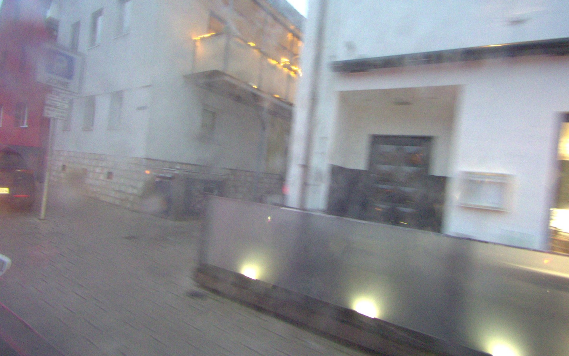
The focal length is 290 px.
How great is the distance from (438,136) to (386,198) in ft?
5.09

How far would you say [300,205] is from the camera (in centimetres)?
540

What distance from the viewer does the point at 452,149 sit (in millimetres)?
5174

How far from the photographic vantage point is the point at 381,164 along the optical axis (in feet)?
19.0

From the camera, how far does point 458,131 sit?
15.2 ft

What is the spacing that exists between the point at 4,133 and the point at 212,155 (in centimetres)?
1341

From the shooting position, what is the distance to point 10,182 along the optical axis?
21.2ft

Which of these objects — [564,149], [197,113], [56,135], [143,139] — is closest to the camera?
[564,149]

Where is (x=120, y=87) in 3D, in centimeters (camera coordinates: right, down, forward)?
(-506, -289, 895)

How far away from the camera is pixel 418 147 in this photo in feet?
18.1

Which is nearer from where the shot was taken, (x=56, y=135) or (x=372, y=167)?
(x=372, y=167)

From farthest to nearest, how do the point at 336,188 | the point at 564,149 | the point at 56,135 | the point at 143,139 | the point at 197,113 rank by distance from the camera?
the point at 56,135 → the point at 197,113 → the point at 143,139 → the point at 336,188 → the point at 564,149

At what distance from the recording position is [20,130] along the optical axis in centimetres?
1428

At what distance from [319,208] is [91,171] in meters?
8.80

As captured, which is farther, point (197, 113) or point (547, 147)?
point (197, 113)

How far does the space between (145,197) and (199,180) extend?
1.84 meters

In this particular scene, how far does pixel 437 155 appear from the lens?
17.4ft

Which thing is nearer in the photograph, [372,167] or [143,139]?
[372,167]

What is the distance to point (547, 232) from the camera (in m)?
3.74

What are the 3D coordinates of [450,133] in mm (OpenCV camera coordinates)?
(2908, -894, 5177)

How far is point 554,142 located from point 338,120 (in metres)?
2.99

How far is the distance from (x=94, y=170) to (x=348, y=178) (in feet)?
28.6

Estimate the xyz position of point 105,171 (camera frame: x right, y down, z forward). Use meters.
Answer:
(-5.75, -0.44, 9.34)
